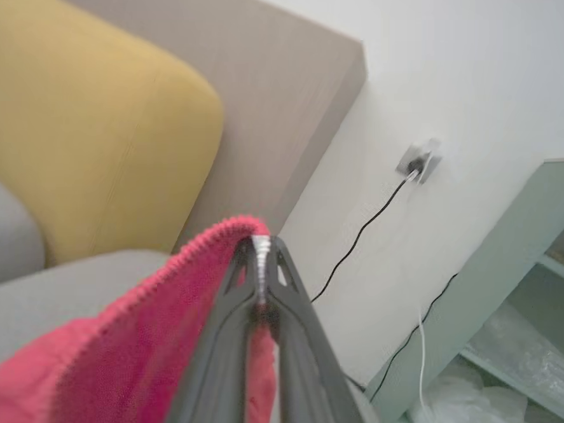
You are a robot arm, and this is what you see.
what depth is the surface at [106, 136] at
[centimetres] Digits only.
47.5
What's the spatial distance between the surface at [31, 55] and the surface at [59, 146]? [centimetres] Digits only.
15.9
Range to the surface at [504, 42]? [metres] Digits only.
0.727
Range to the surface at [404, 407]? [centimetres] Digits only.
63.1
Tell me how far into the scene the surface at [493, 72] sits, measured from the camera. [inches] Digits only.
29.2
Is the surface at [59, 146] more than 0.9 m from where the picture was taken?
no
